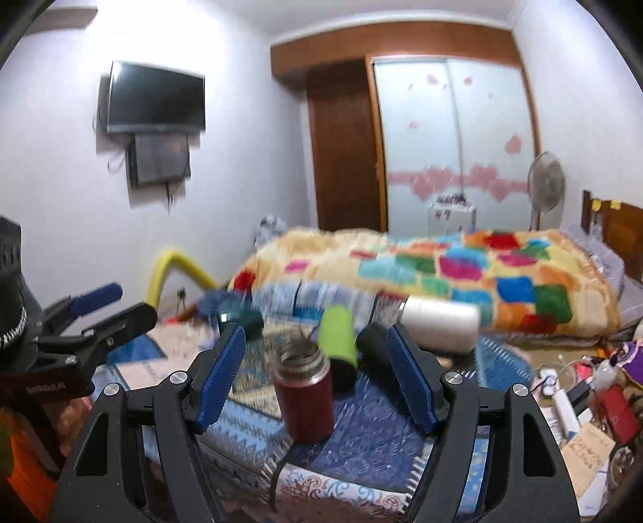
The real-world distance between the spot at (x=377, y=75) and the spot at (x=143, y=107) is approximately 1.9 m.
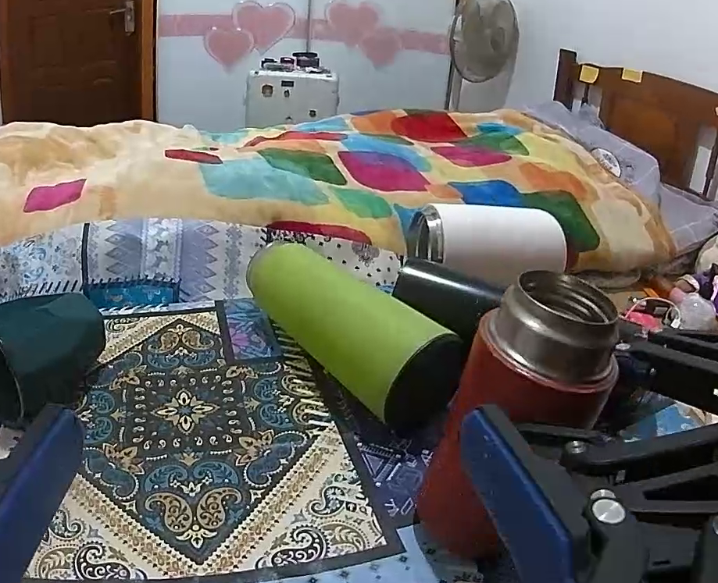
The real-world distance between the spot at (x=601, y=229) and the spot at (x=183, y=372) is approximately 0.9 m.
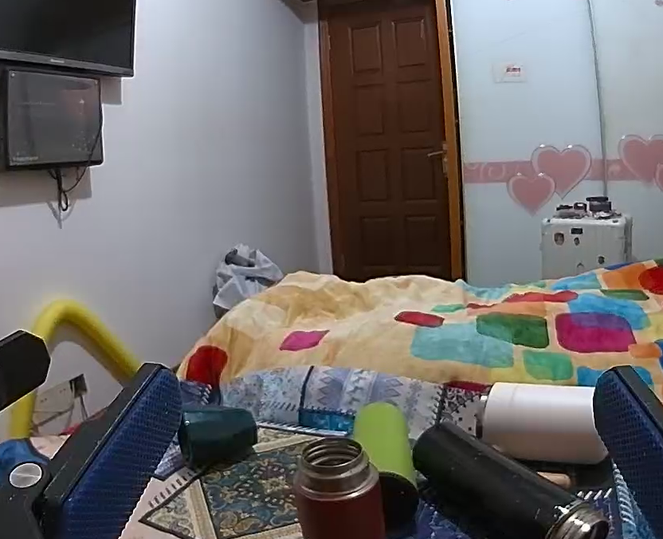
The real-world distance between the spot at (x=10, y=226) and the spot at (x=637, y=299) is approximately 1.7 m.
